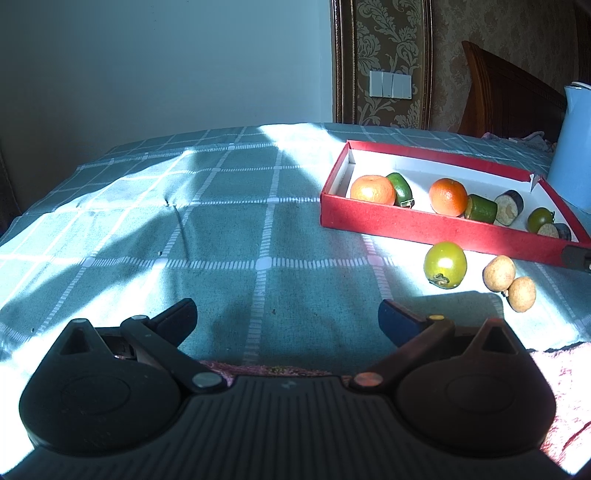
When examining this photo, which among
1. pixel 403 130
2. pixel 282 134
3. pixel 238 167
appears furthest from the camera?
pixel 403 130

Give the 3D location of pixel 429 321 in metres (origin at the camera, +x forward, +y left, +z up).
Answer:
(0.094, -0.055, -0.034)

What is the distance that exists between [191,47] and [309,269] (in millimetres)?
794

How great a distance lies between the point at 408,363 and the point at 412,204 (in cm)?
24.5

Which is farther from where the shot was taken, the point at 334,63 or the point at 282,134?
the point at 334,63

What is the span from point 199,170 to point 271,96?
1.698 feet

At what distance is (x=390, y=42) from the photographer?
0.70 metres

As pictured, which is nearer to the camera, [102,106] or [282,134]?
[282,134]

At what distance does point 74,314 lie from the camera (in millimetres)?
166

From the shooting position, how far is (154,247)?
238 mm

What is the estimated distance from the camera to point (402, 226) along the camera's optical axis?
0.736ft

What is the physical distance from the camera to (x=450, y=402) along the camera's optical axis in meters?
0.04

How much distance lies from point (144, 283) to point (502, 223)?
37.2cm

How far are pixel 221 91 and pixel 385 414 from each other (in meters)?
0.88

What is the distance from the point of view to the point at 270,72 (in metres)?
0.75

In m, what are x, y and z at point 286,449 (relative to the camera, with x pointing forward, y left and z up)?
(0.039, 0.000, -0.039)

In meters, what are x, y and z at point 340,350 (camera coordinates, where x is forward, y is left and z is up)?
(0.149, -0.031, -0.069)

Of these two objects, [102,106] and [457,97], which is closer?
[102,106]

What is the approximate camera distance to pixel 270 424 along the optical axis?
0.04 m

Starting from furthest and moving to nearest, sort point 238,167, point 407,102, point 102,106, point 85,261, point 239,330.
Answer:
point 407,102, point 102,106, point 238,167, point 85,261, point 239,330

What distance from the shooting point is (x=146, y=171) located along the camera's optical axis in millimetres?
418

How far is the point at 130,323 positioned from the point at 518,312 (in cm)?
24.6

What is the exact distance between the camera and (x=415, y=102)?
0.84m
